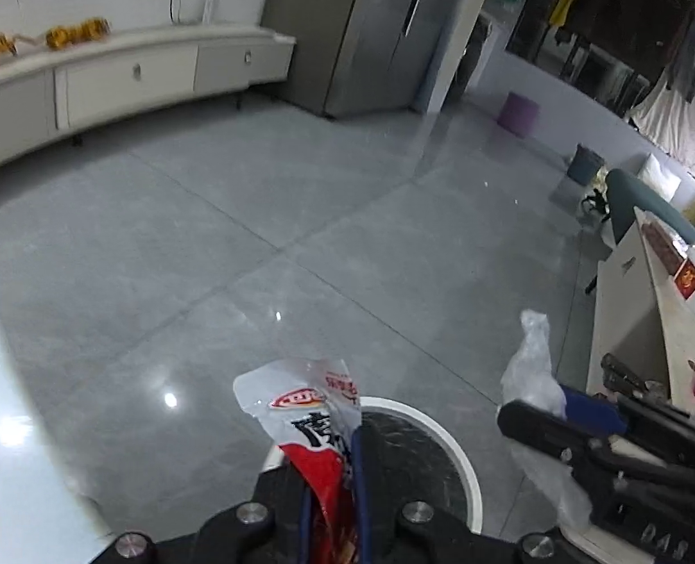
Is the counter near 662,319 more distant from the camera than 1 m? (yes/no)
No

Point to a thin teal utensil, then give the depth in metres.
Thin teal utensil not found

Which of the spot at 652,309 or the round white trash bin near 463,479 is the shorter distance from the camera?
round white trash bin near 463,479

Find the real distance, not the image one, between the spot at 115,307 and the spot at 40,155. I need it in metres. Number only.
0.911

